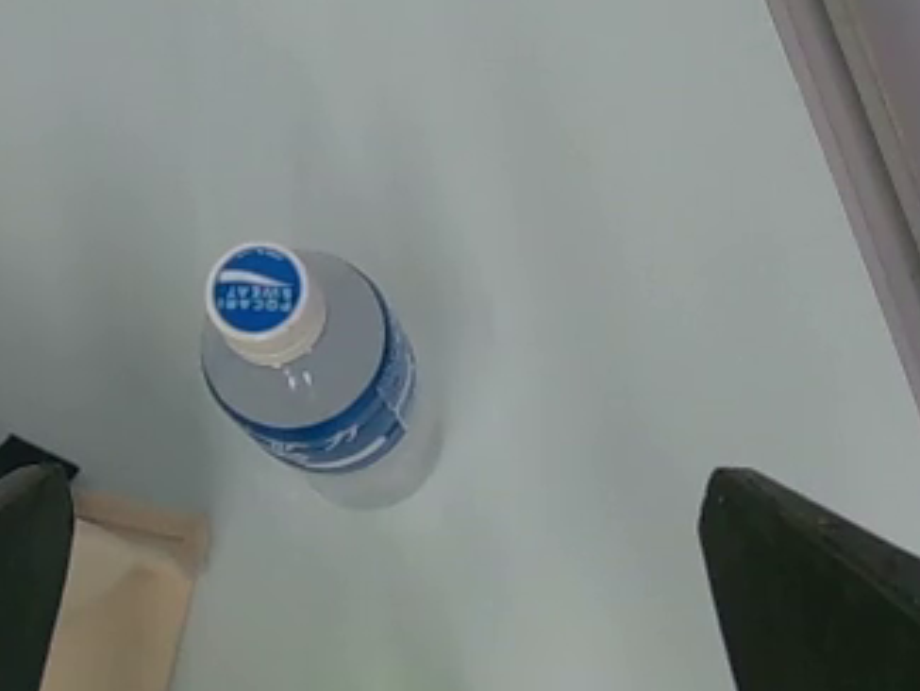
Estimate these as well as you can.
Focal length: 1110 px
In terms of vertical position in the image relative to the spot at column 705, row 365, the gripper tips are further down.
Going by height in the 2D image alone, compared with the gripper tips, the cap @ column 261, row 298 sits higher.
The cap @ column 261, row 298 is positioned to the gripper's left.
